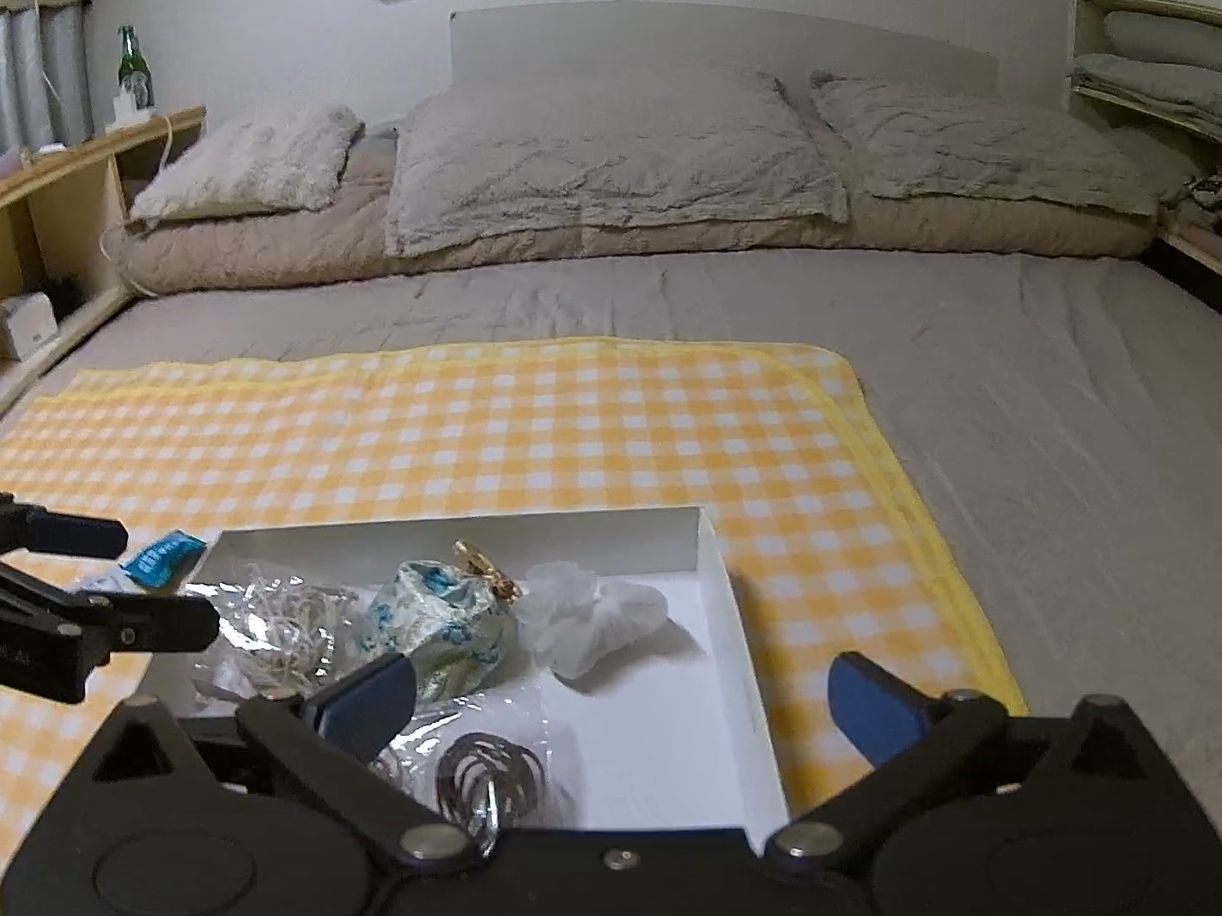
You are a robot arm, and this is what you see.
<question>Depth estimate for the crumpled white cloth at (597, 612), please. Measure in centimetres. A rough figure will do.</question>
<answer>Around 33 centimetres.</answer>
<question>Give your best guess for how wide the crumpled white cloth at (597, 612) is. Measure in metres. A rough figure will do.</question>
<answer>Maybe 0.07 metres.</answer>
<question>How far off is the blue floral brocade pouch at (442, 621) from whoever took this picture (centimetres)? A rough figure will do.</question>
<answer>It's 31 centimetres away.</answer>
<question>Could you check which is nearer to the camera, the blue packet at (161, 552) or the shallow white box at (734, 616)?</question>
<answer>The shallow white box is closer.</answer>
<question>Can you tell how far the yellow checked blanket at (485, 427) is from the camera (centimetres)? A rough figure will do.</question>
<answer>I'd estimate 53 centimetres.</answer>
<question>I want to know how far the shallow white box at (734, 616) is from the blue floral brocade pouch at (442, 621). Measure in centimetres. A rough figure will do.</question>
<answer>Approximately 15 centimetres.</answer>
